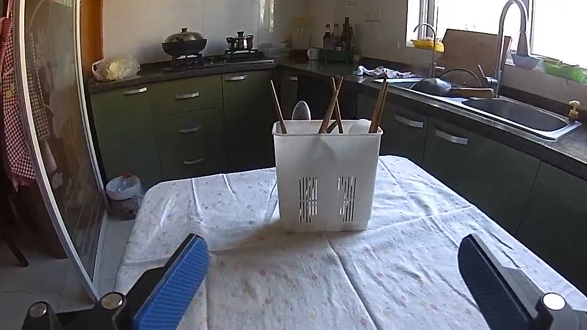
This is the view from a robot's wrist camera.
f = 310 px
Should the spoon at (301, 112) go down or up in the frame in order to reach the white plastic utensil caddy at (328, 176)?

down

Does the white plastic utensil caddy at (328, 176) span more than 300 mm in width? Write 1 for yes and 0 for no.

0

